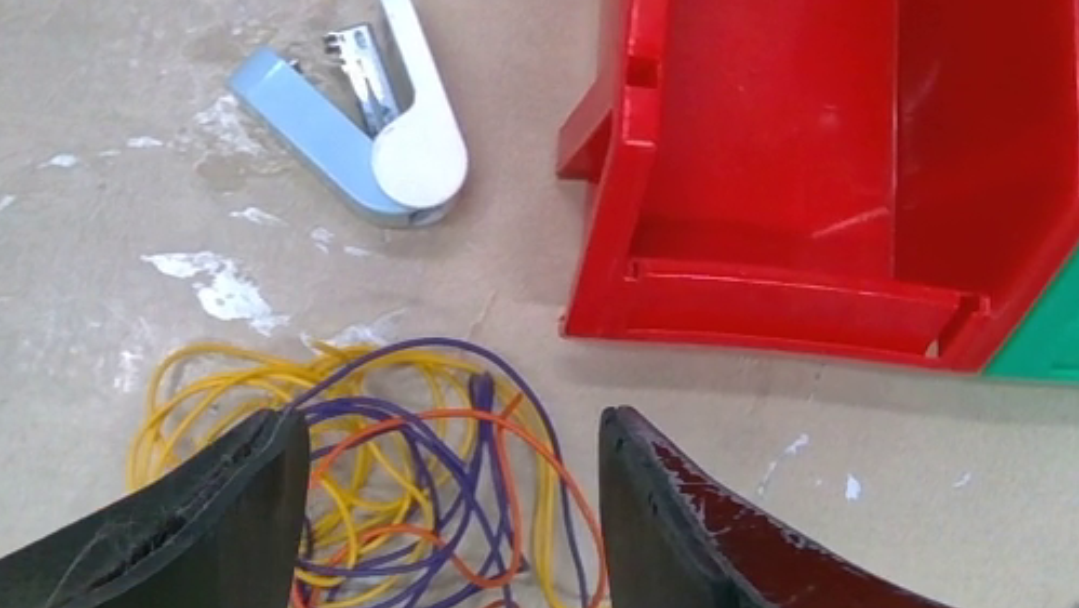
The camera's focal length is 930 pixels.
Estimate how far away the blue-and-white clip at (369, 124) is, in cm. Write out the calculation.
Real size ≈ 4.3 cm
Edge pixels: (300, 159), (443, 87)
Size in the image = sqrt((443 - 300)^2 + (159 - 87)^2) = 160 px
Distance from the camera = focal length * real size / size in the image = 930 * 4.3 / 160 = 25.0 cm
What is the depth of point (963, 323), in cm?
24.6
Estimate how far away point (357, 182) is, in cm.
24.8
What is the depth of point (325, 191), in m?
0.270
